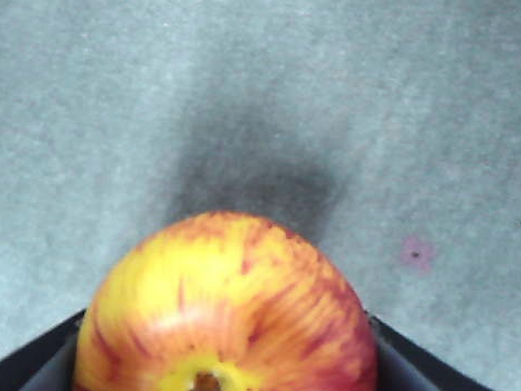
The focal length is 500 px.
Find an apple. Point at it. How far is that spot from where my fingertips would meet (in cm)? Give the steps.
Where the fingertips would meet: pixel (232, 323), depth ≈ 13.4 cm
Apple: pixel (225, 339), depth ≈ 9.5 cm
Ahead = object depth − fingertip depth = 9.5 − 13.4 = -3.9 cm
Right of the fingertips ≈ -0.1 cm
Down from the fingertips ≈ -0.4 cm
Total distance = √(ahead² + right² + down²) = √((-3.9)² + (-0.1)² + (-0.4)²) = 3.9 cm
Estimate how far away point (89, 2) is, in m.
0.16
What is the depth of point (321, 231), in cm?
16.0
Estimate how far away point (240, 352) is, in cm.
9.6
